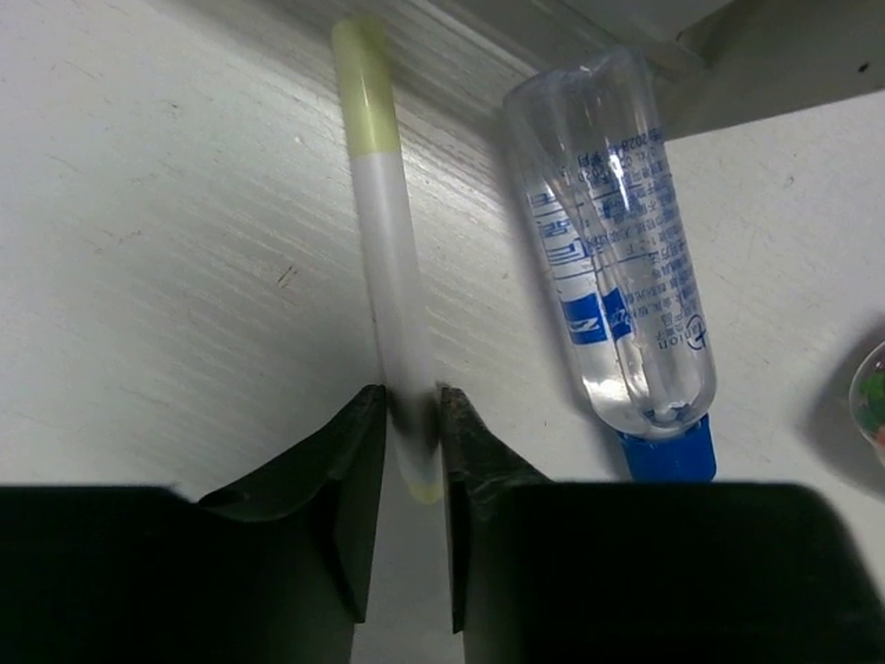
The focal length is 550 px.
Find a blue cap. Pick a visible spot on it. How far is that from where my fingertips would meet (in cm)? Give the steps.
Where the fingertips would meet: pixel (412, 398), depth ≈ 14.9 cm
Blue cap: pixel (683, 457), depth ≈ 13.6 cm
Ahead = object depth − fingertip depth = 13.6 − 14.9 = -1.3 cm
Right of the fingertips ≈ 6.9 cm
Down from the fingertips ≈ 1.3 cm
Total distance = √(ahead² + right² + down²) = √((-1.3)² + 6.9² + 1.3²) = 7.1 cm
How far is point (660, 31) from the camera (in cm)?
11.0
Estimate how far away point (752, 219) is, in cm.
14.9
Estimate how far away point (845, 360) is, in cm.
16.1
